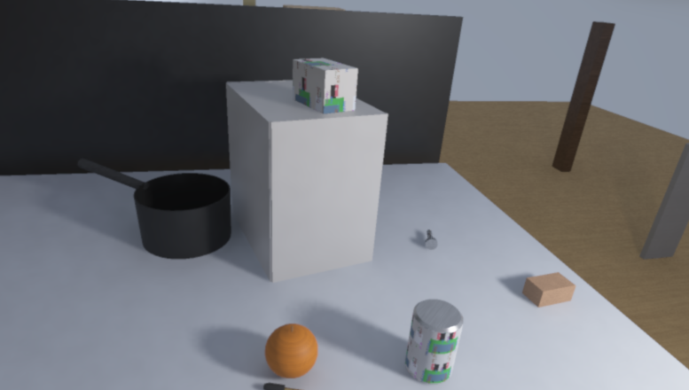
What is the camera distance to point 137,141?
1.37 meters

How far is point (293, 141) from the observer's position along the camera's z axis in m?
0.79

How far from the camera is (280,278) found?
0.90 meters

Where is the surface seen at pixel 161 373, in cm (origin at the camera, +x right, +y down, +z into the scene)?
(-27.4, 26.8, 67.2)

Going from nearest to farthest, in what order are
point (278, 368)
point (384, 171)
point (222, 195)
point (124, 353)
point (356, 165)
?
point (278, 368) < point (124, 353) < point (356, 165) < point (222, 195) < point (384, 171)

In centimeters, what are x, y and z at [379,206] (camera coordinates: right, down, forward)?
(9.7, 3.0, 123.4)

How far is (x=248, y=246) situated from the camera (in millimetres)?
1005

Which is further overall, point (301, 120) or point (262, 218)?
point (262, 218)

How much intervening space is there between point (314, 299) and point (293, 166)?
25.6 cm

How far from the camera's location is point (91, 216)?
108.1 cm

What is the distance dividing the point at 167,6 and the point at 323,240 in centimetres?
82.2

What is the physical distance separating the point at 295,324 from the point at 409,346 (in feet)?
0.58

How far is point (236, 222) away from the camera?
110.3cm

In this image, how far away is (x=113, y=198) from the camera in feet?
3.84

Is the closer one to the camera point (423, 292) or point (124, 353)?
point (124, 353)

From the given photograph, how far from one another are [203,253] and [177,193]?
20.0cm

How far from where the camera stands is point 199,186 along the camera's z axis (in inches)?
42.60
